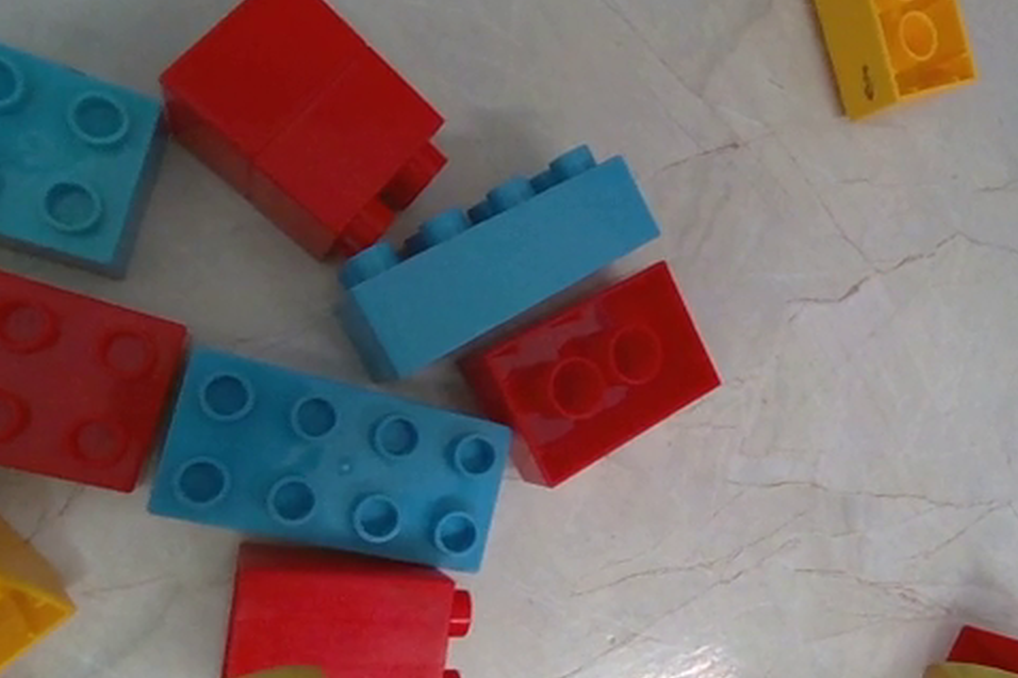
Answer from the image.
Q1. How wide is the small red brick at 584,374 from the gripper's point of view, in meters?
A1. 0.03

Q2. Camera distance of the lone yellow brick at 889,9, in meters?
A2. 0.22

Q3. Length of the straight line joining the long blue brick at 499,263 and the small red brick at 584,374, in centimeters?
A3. 3

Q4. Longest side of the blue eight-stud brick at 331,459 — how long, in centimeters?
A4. 6

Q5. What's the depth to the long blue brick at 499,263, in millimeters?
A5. 164

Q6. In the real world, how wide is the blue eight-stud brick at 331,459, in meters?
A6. 0.03

